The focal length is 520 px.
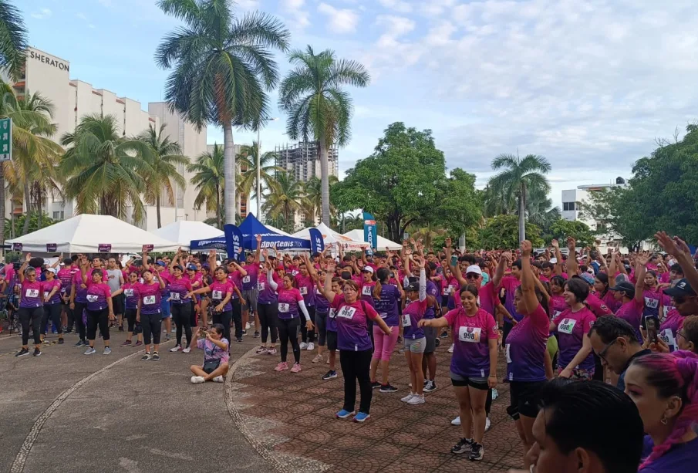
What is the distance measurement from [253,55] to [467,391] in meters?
24.6

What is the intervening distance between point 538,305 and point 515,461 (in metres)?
1.81

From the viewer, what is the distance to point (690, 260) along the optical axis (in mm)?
4059

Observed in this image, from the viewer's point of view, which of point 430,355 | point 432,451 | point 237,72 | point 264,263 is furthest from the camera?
point 237,72

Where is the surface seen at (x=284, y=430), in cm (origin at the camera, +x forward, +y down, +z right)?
(650, 242, -80)

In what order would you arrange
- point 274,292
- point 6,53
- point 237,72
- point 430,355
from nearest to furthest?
point 430,355
point 274,292
point 6,53
point 237,72

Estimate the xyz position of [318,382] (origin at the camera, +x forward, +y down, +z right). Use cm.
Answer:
(896, 250, -53)

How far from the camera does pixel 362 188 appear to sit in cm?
3431

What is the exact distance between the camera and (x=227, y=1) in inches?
1022

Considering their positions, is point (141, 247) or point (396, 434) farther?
point (141, 247)

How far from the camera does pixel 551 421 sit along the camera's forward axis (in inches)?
61.6

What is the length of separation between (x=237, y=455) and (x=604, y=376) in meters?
4.28

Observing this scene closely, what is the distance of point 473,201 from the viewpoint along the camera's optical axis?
36.2m

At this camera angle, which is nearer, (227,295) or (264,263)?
(227,295)

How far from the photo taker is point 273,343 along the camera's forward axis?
11820 millimetres

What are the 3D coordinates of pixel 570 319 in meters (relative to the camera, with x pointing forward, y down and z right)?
(5.67, 0.90, 2.40)

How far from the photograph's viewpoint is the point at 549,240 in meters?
50.6

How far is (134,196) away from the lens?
103 feet

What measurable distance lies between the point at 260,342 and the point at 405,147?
24385mm

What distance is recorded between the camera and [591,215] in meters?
51.8

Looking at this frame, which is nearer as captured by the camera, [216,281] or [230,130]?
[216,281]

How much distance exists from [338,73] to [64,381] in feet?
91.0

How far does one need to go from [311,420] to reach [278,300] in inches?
150
